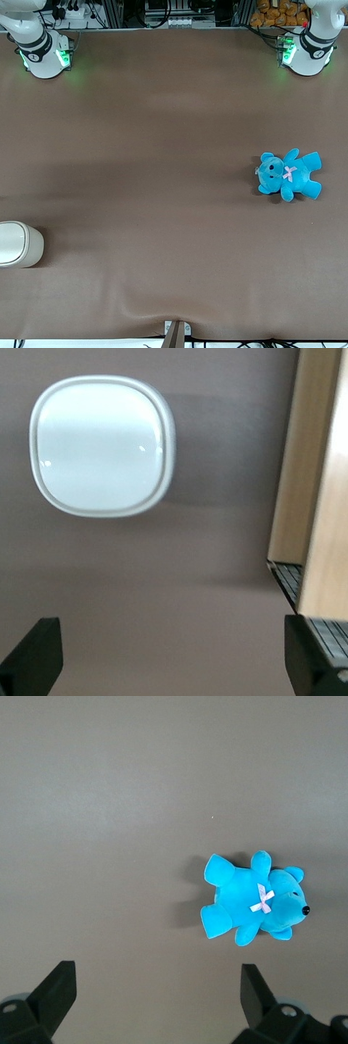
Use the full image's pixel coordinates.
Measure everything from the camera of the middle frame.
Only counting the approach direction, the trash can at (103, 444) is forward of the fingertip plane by 19.8 cm.
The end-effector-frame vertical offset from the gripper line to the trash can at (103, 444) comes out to 6.3 cm up.
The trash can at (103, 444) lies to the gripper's left.
